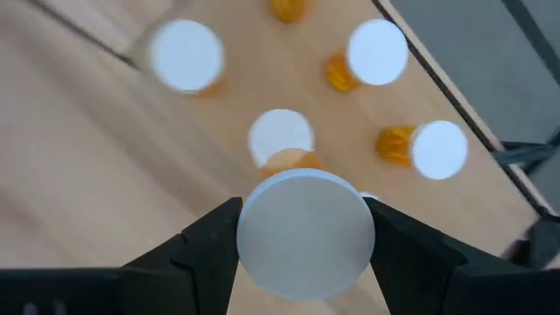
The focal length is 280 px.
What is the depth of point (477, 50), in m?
1.24
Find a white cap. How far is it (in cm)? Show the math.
Location: (306, 228)
Endpoints: (237, 234), (374, 234)
Apparent size = 374 - 237 = 137 px
Actual size ≈ 4.4 cm
Depth = focal length · actual size / apparent size = 280 · 4.4 / 137 = 9.0 cm
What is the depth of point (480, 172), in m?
0.29
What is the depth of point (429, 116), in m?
0.28
